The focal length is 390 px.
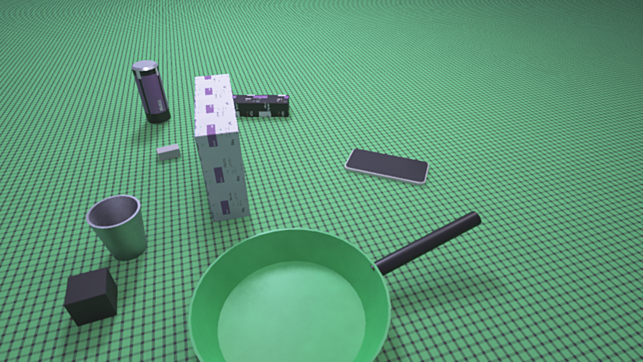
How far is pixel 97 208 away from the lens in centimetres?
55.4

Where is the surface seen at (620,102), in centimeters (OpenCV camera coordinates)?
(76.9, -20.2, 99.8)

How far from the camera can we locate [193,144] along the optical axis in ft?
2.70

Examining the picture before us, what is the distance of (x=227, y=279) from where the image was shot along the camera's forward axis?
0.52 meters

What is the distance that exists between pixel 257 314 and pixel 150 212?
284 mm

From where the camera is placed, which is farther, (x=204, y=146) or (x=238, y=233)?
(x=238, y=233)

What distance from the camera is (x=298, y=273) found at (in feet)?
1.80

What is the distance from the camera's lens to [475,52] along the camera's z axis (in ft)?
4.20

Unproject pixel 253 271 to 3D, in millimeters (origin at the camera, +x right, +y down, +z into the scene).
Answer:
(-96, 129, 550)

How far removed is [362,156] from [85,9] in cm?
157.6

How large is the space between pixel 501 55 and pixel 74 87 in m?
1.28

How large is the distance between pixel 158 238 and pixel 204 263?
97 millimetres

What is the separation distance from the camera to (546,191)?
707 mm

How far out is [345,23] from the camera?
1538 millimetres

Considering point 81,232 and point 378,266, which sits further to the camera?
point 81,232

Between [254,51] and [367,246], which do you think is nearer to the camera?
[367,246]

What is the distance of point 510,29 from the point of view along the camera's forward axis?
4.898ft

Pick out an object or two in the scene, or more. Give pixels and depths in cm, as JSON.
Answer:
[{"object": "cup", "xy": [122, 235], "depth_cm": 53.3}, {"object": "block", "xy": [169, 152], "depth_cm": 77.1}, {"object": "pan", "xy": [301, 297], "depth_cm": 51.7}]
